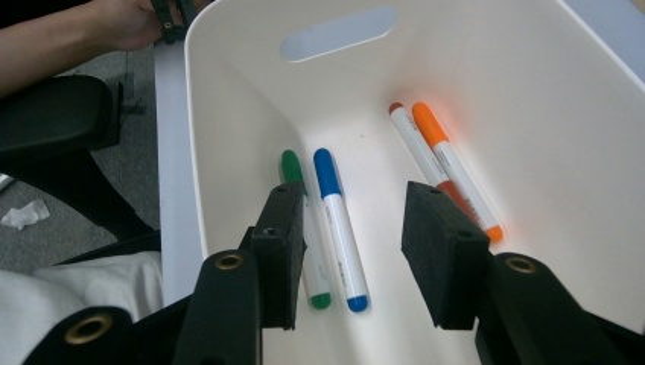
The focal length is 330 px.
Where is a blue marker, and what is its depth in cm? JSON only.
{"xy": [339, 221], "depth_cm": 25.5}
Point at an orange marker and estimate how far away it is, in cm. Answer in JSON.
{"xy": [454, 172], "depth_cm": 26.3}
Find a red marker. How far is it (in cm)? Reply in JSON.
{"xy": [411, 143], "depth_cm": 28.8}
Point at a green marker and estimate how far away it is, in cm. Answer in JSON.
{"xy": [294, 168], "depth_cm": 27.7}
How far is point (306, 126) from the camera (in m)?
0.296
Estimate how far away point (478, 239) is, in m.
0.070
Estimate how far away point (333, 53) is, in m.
0.241
